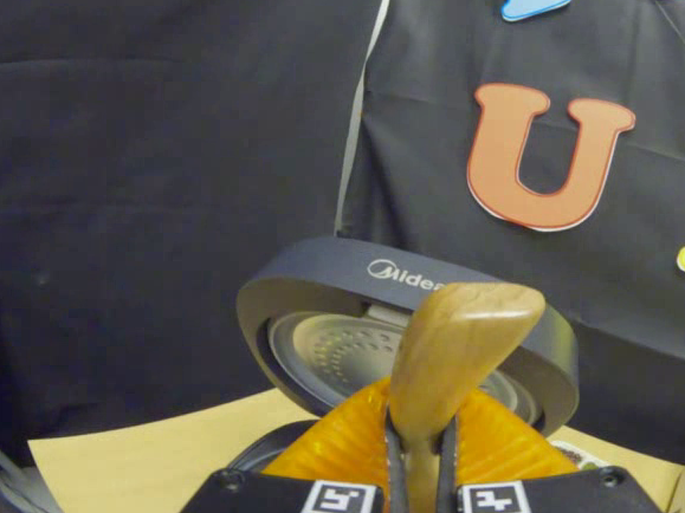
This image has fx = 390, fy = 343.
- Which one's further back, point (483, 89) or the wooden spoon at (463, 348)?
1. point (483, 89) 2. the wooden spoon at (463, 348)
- 1
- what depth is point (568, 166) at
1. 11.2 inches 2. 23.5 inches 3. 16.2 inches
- 2
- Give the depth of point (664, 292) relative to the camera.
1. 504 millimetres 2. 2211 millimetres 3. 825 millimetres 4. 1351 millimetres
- 1
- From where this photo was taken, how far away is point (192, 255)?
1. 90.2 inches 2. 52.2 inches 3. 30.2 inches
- 3
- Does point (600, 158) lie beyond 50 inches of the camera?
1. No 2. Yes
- 1
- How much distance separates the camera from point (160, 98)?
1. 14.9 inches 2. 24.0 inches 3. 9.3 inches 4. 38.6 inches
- 2
